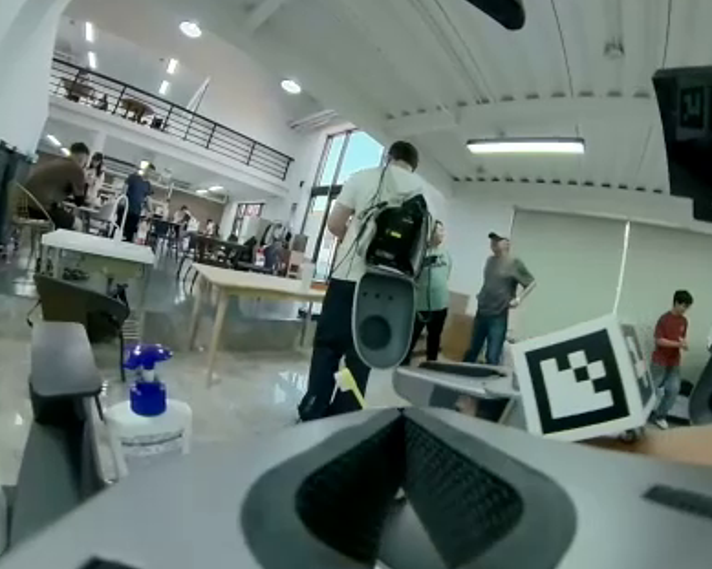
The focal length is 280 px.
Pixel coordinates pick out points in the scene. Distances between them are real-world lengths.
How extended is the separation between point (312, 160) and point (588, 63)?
497.0cm

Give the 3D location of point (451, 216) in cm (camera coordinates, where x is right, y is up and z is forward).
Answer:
(152.0, 110.3, 419.6)

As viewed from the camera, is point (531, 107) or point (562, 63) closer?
point (562, 63)

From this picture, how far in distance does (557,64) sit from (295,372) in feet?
10.540

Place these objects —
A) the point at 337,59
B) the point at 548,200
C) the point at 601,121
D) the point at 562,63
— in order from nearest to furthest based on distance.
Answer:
the point at 562,63 < the point at 601,121 < the point at 337,59 < the point at 548,200

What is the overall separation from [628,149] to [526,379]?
3388 mm

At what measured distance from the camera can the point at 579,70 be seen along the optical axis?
50.51 inches

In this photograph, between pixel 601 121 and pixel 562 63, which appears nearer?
pixel 562 63

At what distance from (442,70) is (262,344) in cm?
296.2

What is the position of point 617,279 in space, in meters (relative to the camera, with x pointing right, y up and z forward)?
(3.369, 0.052, 2.648)

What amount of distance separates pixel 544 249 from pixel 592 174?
1208 millimetres

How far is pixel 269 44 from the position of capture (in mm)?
1874

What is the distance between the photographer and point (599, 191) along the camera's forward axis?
2701 mm

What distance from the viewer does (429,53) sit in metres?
1.743

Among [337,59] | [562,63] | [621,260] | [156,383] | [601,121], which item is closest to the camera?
[156,383]

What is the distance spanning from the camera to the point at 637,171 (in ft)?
6.583

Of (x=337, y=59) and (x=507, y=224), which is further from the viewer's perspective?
(x=507, y=224)

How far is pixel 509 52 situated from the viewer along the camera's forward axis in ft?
4.672

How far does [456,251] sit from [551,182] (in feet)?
5.801

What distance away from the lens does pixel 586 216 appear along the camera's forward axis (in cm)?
290.4

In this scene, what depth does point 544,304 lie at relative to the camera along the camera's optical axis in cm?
327.0

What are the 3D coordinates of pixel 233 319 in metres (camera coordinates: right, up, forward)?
(-1.094, -0.309, 2.405)

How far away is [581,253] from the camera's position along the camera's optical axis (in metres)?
2.977
